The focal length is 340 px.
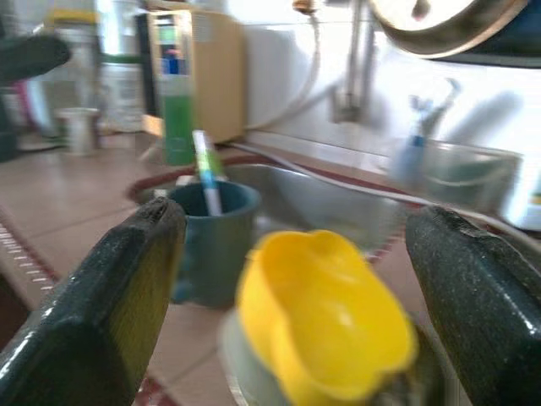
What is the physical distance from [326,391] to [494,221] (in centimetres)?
44.5

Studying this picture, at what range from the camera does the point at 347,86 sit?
643mm

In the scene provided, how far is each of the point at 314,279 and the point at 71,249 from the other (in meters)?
0.287

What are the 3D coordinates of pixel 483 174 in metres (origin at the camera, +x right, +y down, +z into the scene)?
(0.297, -0.033, 0.469)

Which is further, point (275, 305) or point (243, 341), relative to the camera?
point (243, 341)

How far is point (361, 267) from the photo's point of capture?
25.5 centimetres

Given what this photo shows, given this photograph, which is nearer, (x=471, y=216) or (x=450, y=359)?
(x=450, y=359)

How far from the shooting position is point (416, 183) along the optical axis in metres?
0.579

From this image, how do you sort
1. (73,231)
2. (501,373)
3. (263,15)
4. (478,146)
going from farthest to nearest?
(263,15), (478,146), (73,231), (501,373)

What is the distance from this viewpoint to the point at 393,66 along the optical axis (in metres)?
0.610

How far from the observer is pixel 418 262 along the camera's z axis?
0.091m

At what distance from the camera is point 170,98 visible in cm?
63.4

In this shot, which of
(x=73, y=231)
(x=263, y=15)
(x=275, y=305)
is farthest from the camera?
(x=263, y=15)

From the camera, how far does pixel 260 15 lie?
0.767m

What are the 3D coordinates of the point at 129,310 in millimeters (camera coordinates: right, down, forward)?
(-26, 21, 63)

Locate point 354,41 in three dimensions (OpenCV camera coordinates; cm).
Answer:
(15.4, -28.7, 61.6)

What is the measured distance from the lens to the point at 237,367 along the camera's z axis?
7.90 inches

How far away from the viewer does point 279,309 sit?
17.0cm

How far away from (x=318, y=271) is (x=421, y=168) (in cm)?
36.2

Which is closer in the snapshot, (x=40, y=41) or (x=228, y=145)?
(x=40, y=41)

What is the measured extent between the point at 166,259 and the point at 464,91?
60.8 cm

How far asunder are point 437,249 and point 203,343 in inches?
8.90

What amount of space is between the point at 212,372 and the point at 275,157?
552 millimetres
